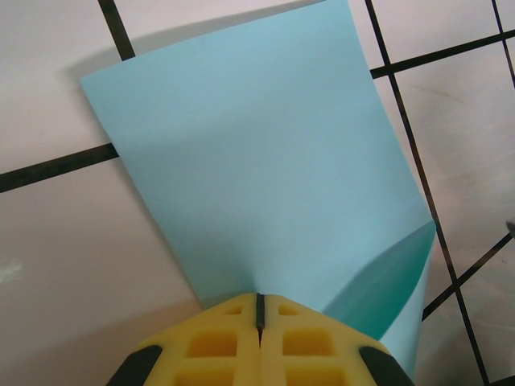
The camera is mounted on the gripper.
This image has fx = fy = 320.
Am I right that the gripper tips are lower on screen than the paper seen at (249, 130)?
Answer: yes
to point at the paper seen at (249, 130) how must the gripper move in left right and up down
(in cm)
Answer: 0.4 cm to the left, 4.6 cm up
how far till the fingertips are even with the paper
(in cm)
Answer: 3.1 cm
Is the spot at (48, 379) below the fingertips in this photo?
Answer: yes
